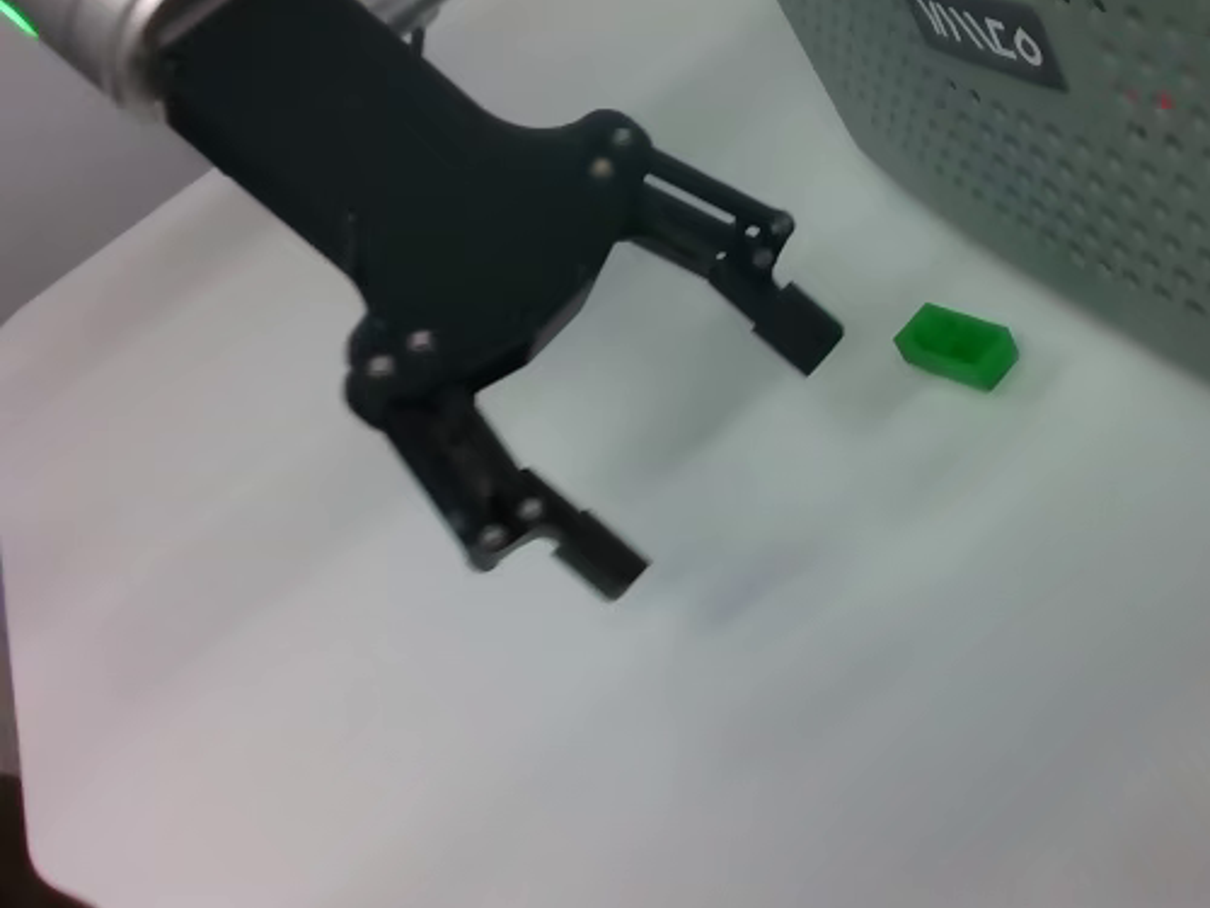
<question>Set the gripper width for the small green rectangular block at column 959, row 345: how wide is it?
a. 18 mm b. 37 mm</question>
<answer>a</answer>
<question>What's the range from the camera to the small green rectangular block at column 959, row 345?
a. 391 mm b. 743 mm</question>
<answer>a</answer>
